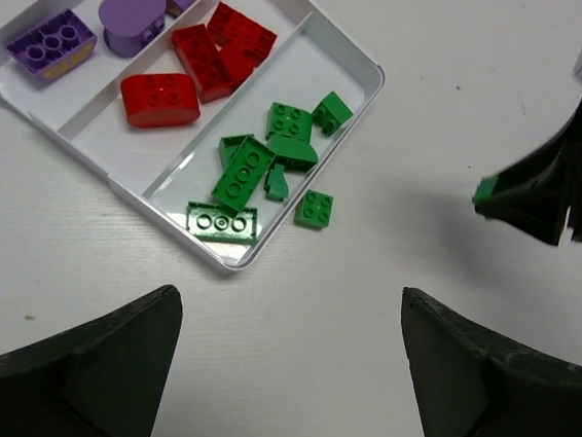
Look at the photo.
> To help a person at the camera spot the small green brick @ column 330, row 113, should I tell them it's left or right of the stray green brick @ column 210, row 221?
right
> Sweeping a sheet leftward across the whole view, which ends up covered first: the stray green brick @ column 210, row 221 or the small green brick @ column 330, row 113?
the small green brick
